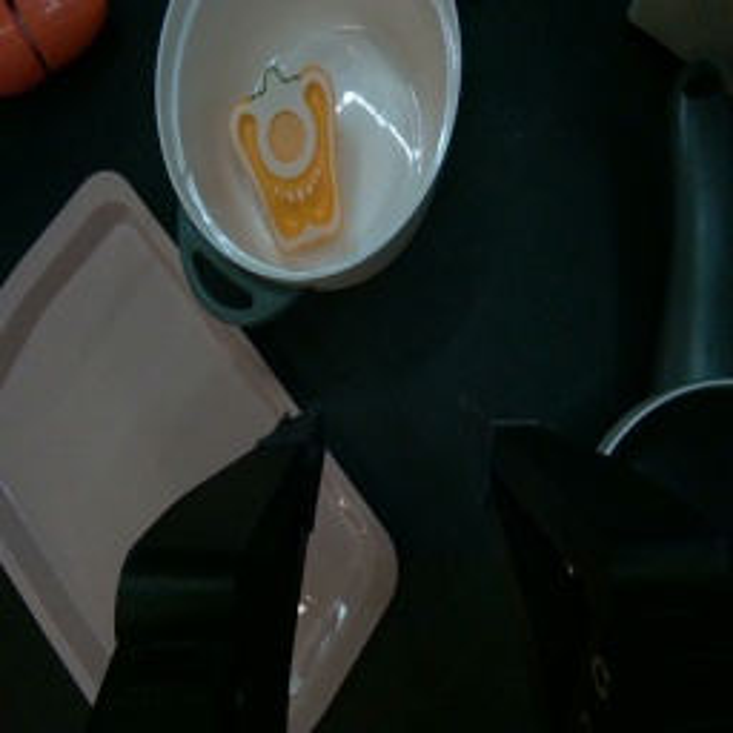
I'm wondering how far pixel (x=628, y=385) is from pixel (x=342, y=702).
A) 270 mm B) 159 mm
B
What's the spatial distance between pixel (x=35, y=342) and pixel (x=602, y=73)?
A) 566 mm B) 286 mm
B
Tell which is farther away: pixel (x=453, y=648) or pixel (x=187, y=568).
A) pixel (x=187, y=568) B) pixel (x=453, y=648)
B
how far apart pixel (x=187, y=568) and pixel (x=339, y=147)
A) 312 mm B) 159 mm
B
